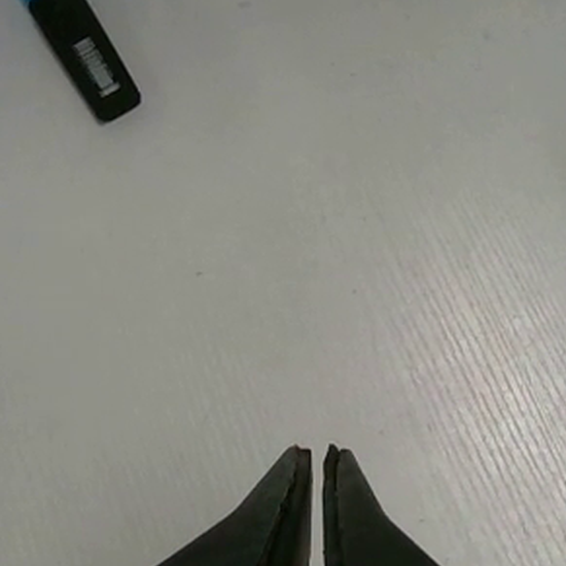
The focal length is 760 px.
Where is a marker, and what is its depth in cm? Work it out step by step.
Position in the image: (59, 6)
Opposite edges: (48, 43), (95, 15)
Size in the image = √((95 - 48)² + (43 - 15)²) = 55 px
True size ≈ 2.7 cm
Depth = focal length · true size / size in the image = 760 · 2.7 / 55 = 37.3 cm
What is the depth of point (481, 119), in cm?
35.8
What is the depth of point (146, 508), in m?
0.329
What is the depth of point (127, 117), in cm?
37.2
